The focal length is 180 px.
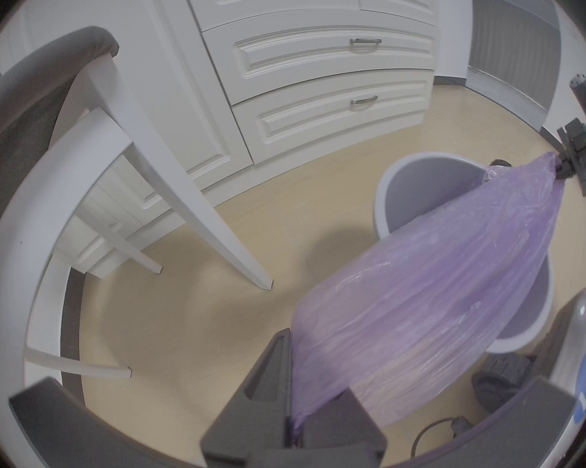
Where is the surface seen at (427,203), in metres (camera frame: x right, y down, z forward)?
(0.201, -0.047, 0.228)

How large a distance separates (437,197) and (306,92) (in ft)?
1.346

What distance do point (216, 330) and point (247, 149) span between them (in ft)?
1.543

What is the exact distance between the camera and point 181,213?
6.41 inches

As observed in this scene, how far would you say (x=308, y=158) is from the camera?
0.579 metres

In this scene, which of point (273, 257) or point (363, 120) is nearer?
point (273, 257)

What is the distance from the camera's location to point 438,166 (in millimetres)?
185

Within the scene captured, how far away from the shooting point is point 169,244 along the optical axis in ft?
1.699

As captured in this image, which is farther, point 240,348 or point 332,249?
point 332,249

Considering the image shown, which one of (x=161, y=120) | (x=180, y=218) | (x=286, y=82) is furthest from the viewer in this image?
(x=180, y=218)

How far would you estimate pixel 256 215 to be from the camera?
506 mm

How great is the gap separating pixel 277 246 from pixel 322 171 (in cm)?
29.6

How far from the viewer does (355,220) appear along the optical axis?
0.433 metres

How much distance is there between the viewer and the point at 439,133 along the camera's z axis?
0.599 metres

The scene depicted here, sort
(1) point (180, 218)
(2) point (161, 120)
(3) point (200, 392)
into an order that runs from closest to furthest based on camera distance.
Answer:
(3) point (200, 392), (2) point (161, 120), (1) point (180, 218)

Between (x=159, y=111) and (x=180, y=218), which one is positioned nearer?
(x=159, y=111)

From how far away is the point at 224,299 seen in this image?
0.382 meters

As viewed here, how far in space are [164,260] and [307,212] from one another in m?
0.466

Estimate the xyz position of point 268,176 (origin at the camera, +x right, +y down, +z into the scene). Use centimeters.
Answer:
(-8.1, -19.0, 56.8)

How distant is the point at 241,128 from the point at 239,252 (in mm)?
345

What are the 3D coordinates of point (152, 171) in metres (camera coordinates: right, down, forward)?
(-0.113, -0.052, 0.117)

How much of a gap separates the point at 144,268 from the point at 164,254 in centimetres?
9.6

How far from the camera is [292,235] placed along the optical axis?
0.445 meters
